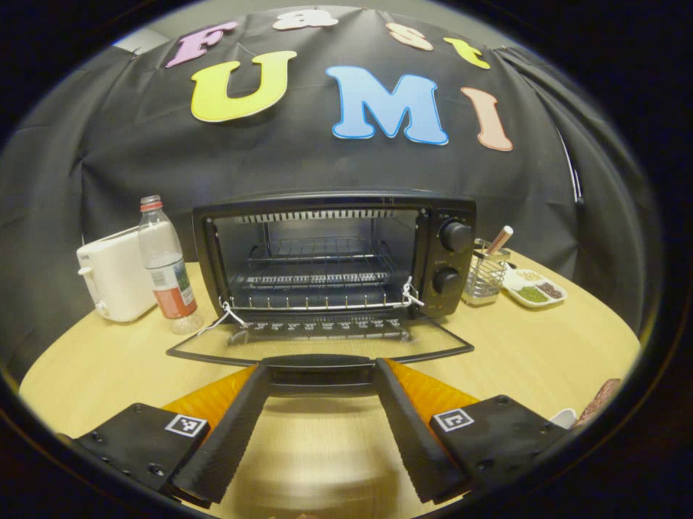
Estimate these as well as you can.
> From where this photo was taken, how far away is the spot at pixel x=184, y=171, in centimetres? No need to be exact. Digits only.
48
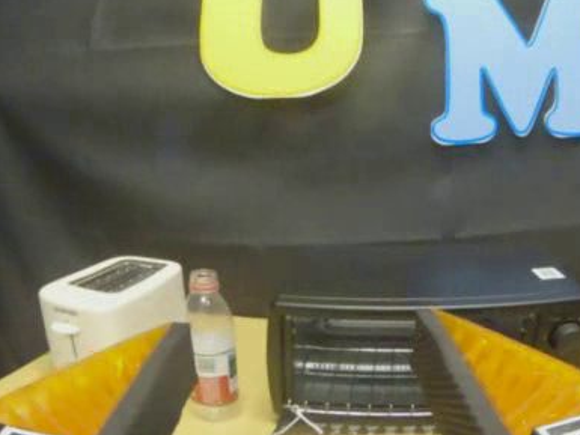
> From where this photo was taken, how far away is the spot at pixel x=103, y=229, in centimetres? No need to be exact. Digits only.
92
